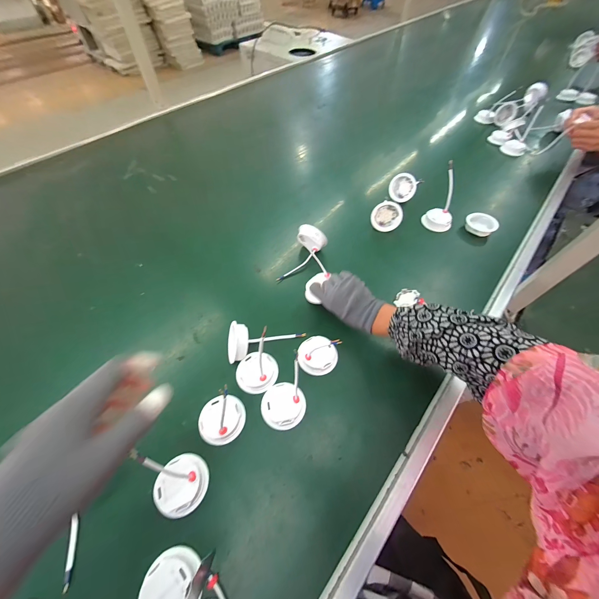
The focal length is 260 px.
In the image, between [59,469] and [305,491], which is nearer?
[59,469]

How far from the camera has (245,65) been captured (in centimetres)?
195.1

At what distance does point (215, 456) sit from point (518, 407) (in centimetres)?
40.3

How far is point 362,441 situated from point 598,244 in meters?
0.492

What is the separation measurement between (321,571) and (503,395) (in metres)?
0.323

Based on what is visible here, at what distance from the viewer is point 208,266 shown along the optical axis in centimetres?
67.2

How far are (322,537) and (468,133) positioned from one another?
1440mm

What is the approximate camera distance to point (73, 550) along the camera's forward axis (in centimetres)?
33.8

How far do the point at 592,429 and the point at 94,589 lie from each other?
0.587m

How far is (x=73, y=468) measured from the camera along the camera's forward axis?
0.175m

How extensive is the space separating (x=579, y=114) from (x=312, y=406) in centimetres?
120.3

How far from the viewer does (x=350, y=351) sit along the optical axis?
0.488 metres

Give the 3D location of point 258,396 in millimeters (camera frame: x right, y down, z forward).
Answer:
(-72, 169, 449)

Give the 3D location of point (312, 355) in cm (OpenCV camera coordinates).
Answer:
(2.3, 10.0, 46.3)

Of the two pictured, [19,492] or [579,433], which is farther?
[579,433]

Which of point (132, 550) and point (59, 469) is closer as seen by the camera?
point (59, 469)

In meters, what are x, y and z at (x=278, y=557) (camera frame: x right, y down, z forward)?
(-0.028, 0.339, 0.339)

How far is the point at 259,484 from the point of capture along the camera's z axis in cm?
38.1

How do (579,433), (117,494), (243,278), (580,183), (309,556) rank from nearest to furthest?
1. (579,433)
2. (309,556)
3. (117,494)
4. (243,278)
5. (580,183)

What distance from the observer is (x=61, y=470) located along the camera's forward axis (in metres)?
0.171

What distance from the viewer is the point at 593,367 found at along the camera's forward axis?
0.813 feet

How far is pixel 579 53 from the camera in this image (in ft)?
4.673

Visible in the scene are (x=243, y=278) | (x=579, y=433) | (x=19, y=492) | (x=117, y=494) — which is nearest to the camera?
(x=19, y=492)
